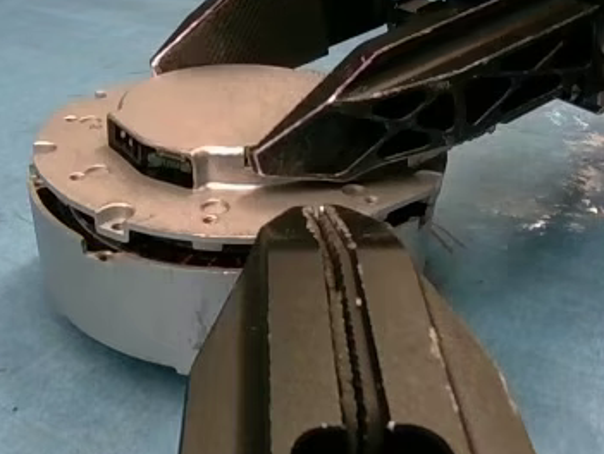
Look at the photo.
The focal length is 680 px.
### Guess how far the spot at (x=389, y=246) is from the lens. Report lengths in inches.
about 3.2 in

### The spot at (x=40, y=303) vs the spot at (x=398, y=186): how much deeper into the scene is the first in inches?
about 0.9 in

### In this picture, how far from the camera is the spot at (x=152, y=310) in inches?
about 5.1 in

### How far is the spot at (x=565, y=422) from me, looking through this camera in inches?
about 5.6 in

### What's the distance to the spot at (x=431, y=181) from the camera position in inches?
about 5.6 in

